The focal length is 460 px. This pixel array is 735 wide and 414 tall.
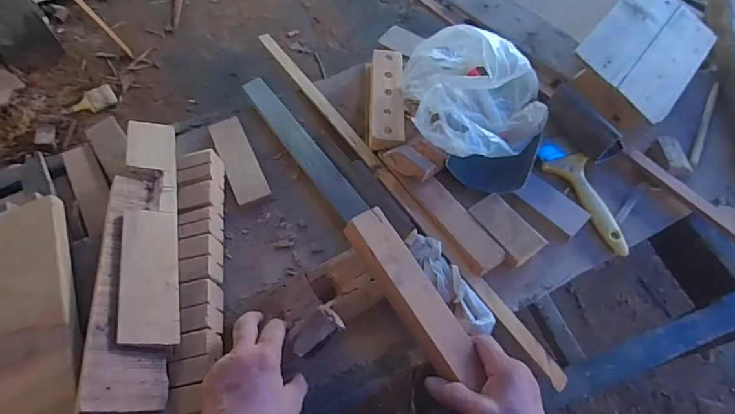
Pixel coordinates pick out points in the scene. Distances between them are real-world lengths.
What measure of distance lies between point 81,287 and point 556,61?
0.67 metres

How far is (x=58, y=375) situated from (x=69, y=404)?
0.03m

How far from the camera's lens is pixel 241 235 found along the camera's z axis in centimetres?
54.9

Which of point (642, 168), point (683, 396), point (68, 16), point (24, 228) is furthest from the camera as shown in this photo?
point (68, 16)

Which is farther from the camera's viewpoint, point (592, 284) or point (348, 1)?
point (348, 1)

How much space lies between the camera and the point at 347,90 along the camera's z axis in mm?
671

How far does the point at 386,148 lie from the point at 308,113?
0.13 meters

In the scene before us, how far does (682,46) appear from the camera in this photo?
644mm

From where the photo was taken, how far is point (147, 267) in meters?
0.46

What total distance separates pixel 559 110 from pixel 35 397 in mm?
652

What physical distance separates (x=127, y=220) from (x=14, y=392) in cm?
17.8

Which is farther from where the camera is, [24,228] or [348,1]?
[348,1]

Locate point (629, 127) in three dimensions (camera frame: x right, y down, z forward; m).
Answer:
(0.357, -0.109, 0.620)

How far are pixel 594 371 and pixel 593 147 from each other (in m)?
0.28

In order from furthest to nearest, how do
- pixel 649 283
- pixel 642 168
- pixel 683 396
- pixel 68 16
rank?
pixel 68 16
pixel 649 283
pixel 683 396
pixel 642 168

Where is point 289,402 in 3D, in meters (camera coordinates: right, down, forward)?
(-0.067, 0.169, 0.393)

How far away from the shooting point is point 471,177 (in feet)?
1.87

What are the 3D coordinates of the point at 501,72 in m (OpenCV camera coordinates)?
(0.167, -0.168, 0.568)

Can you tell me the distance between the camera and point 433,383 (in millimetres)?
435

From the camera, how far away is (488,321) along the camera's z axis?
48.3 cm

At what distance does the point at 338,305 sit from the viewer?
1.600 feet

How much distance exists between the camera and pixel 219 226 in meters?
0.54

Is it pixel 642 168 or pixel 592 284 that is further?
pixel 592 284
